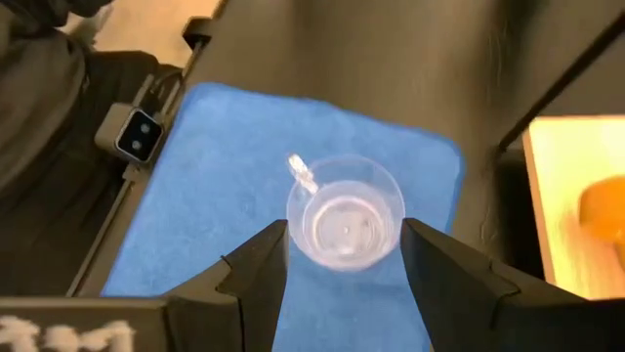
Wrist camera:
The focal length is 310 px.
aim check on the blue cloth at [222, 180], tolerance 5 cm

No.

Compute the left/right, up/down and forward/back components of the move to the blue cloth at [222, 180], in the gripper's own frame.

10.1 cm to the left; 5.7 cm down; 19.3 cm forward.

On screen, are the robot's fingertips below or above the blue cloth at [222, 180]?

Below.

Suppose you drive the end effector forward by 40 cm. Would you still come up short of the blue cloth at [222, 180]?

No.

